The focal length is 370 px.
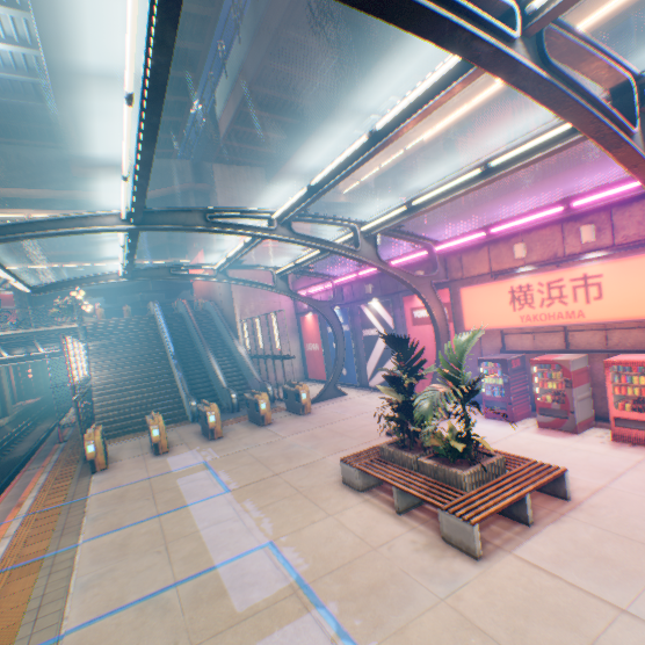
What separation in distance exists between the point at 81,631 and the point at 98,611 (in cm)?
36

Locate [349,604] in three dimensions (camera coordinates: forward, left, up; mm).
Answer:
(4927, -383, -3927)

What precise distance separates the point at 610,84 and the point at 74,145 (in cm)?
2098

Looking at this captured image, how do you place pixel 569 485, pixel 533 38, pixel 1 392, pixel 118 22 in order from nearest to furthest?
pixel 533 38 → pixel 569 485 → pixel 118 22 → pixel 1 392

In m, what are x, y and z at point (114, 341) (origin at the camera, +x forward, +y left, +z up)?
(23.24, 12.82, -1.26)

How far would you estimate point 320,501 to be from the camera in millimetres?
8049

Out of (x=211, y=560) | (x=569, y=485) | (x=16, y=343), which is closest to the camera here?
(x=211, y=560)

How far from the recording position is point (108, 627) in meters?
5.23

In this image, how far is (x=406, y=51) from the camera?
1491cm

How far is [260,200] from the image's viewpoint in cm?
2605

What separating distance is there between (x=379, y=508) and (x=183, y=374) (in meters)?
15.8

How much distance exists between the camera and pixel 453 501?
19.9 ft

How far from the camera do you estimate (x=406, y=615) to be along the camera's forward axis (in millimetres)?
4601

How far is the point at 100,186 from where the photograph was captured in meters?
21.9

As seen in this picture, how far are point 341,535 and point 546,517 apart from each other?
3632mm

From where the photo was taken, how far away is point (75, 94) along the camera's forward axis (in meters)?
14.9

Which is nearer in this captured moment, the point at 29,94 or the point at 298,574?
the point at 298,574

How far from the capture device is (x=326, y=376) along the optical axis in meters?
23.5

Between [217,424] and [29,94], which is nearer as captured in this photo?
[217,424]

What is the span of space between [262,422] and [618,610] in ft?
42.1

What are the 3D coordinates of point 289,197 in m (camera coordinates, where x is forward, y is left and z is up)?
(27.11, 2.31, 8.80)

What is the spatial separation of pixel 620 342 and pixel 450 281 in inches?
231

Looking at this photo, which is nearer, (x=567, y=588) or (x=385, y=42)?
(x=567, y=588)
